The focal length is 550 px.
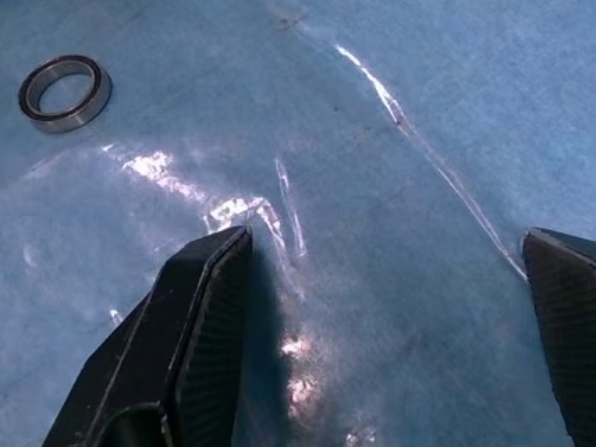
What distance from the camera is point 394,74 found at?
12.3 centimetres

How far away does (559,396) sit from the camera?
0.297ft

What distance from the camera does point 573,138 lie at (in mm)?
113

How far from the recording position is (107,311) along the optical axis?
0.111 m

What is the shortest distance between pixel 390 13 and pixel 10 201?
0.097 meters

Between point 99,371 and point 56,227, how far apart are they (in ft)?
0.204

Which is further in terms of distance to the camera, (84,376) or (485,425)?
(485,425)

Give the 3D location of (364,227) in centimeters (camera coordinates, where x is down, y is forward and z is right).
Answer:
(0.1, 11.0, 1.3)

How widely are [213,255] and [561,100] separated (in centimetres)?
8.2

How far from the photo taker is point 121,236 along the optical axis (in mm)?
117

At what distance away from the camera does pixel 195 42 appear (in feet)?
0.437

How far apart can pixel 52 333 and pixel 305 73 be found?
3.01 inches

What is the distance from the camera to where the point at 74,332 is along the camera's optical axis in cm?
11.1

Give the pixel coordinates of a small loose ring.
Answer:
(63, 91)

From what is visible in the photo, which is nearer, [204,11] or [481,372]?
[481,372]

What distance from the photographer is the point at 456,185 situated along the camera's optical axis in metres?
0.111

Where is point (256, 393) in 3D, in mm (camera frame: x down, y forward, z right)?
(30, 101, -7)
